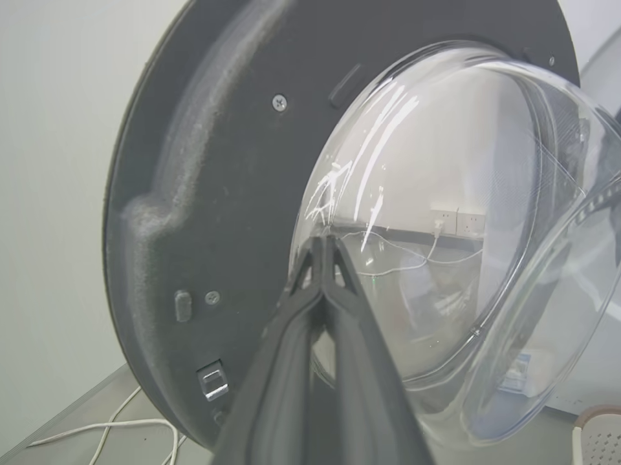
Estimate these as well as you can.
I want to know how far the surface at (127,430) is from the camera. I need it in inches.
approximately 29.0 inches
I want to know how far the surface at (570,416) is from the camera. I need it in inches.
approximately 20.6 inches
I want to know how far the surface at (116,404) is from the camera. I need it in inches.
approximately 32.1 inches
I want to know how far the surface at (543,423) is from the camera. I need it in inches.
approximately 21.6 inches
